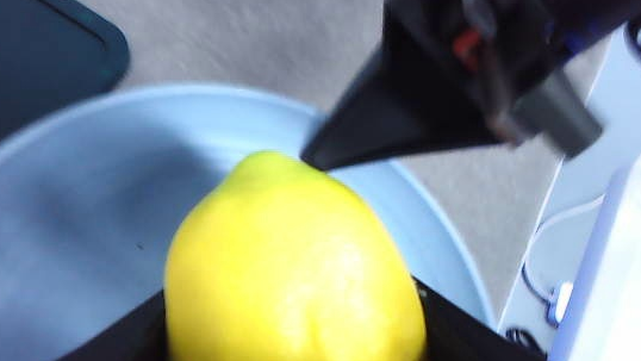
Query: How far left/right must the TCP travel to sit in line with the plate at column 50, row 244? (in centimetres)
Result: 10.5 centimetres left.
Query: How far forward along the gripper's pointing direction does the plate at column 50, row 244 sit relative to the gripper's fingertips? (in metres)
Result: 0.094 metres.
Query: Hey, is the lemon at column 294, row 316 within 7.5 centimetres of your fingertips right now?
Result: Yep.
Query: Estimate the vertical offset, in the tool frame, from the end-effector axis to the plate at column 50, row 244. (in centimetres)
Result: 3.3 centimetres down.
